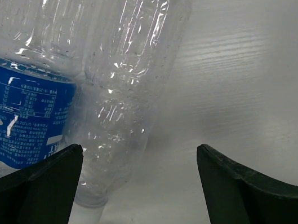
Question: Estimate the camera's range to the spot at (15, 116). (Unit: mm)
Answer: 147 millimeters

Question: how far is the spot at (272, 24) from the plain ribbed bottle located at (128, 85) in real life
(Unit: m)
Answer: 0.146 meters

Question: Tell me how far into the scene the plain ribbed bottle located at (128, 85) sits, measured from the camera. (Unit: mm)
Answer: 208 millimeters

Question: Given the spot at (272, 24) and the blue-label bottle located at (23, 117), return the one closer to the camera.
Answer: the blue-label bottle located at (23, 117)

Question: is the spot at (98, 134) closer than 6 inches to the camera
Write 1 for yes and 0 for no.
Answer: 0

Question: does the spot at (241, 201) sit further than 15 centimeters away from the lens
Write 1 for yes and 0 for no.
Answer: 0

